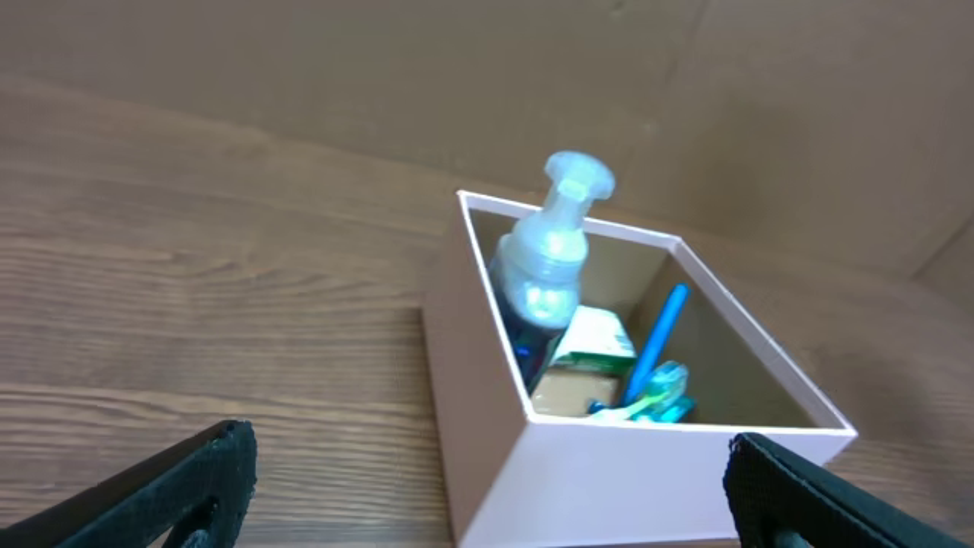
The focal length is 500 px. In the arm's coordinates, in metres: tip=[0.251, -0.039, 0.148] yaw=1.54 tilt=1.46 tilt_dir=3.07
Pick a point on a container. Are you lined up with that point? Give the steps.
Container: at (609, 472)
Going straight down, the gripper lands: below the image
Offset right in the image: about 0.088 m
Offset up in the image: about 0.074 m
Image right, in the arm's axes = (cos(yaw), sin(yaw)) = (cos(1.54), sin(1.54)) = (0.031, 1.000)
Image up, in the arm's axes = (-sin(yaw), cos(yaw)) = (-1.000, 0.031)
Move = offset right * image right + offset up * image up = 0.088 * (0.031, 1.000) + 0.074 * (-1.000, 0.031) = (-0.071, 0.090) m
New position = tip + move = (0.251, -0.039) + (-0.071, 0.090) = (0.180, 0.051) m
Length of the move = sqrt((-0.071)^2 + 0.090^2) = 0.115 m
Lined up (within 0.02 m)? 0.115 >= 0.02, so no
